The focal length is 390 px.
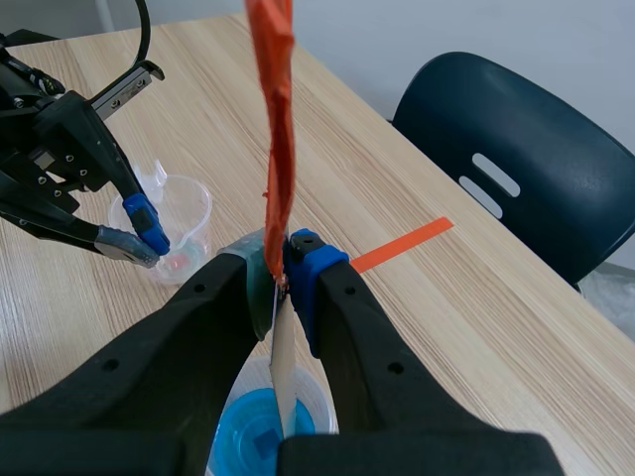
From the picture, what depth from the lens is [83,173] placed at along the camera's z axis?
0.228 m

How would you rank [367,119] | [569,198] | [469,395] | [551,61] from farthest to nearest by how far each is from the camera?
[551,61] → [367,119] → [569,198] → [469,395]

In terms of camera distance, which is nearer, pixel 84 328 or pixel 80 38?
pixel 84 328

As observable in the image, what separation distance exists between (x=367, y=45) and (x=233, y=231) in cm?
78.1

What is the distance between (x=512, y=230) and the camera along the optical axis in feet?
2.171

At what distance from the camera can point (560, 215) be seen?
571 mm

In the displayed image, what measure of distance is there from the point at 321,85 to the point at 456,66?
23.3 cm

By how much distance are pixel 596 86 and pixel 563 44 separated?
0.124 m

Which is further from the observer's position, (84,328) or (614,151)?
(614,151)

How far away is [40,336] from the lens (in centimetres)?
36.8

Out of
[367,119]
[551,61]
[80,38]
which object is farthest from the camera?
[551,61]

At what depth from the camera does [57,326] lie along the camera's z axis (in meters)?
0.375

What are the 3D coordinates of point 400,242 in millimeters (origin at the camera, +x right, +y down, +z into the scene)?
(95, 8, 484)

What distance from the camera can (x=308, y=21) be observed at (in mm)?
1039

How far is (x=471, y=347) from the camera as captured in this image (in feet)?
1.334

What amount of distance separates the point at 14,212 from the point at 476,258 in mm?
450

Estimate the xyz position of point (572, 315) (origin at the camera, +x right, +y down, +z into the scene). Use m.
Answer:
(0.287, 0.092, 0.442)

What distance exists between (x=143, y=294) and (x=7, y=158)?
0.772 ft

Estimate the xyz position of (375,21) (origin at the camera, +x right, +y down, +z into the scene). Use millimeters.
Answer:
(131, -542, 972)

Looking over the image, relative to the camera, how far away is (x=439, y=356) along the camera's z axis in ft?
1.303

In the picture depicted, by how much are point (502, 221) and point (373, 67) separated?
0.605 meters

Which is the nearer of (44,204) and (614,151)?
(44,204)

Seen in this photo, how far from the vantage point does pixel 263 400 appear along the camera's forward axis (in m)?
0.329
